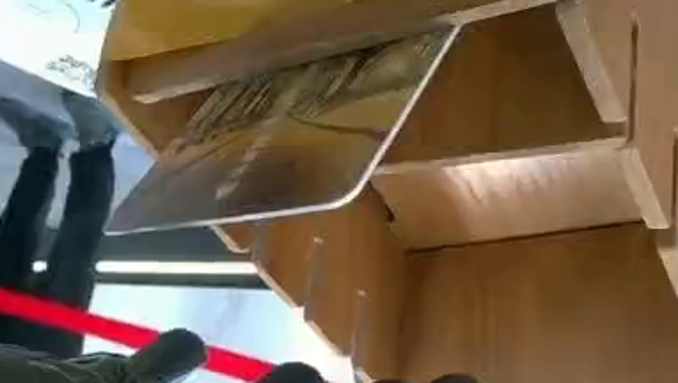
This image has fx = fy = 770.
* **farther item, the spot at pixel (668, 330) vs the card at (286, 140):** The spot at pixel (668, 330)
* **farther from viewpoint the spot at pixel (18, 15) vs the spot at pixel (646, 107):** The spot at pixel (18, 15)
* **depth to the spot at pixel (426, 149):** 14 cm
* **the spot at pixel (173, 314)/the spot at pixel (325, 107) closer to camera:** The spot at pixel (325, 107)
